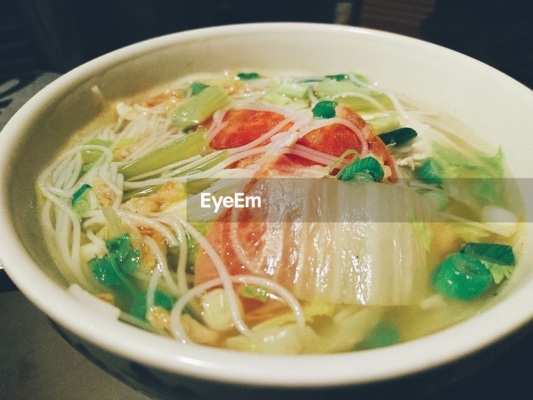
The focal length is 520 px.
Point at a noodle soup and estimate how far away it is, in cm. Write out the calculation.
Pixel: (279, 250)
Opposite edges: (40, 201), (518, 228)
Apparent size = sqrt((518 - 40)^2 + (228 - 201)^2) = 479 px
Actual size: about 16.1 cm
Depth = focal length * actual size / apparent size = 520 * 16.1 / 479 = 17.5 cm
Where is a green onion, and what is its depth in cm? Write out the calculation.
Pixel: (170, 152)
Opposite edges: (124, 176), (206, 134)
Apparent size = sqrt((206 - 124)^2 + (176 - 134)^2) = 92 px
Actual size: about 3.6 cm
Depth = focal length * actual size / apparent size = 520 * 3.6 / 92 = 20.3 cm
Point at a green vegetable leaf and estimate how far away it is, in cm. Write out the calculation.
Pixel: (462, 277)
Opposite edges: (432, 276), (492, 279)
Apparent size = sqrt((492 - 432)^2 + (279 - 276)^2) = 60 px
Actual size: about 1.9 cm
Depth = focal length * actual size / apparent size = 520 * 1.9 / 60 = 16.5 cm
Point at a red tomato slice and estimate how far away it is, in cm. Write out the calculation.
Pixel: (245, 128)
Opposite edges: (209, 143), (280, 114)
Apparent size = sqrt((280 - 209)^2 + (143 - 114)^2) = 77 px
Actual size: about 3.2 cm
Depth = focal length * actual size / apparent size = 520 * 3.2 / 77 = 21.6 cm
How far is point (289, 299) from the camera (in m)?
0.159
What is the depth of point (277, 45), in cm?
27.1
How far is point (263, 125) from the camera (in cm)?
21.3
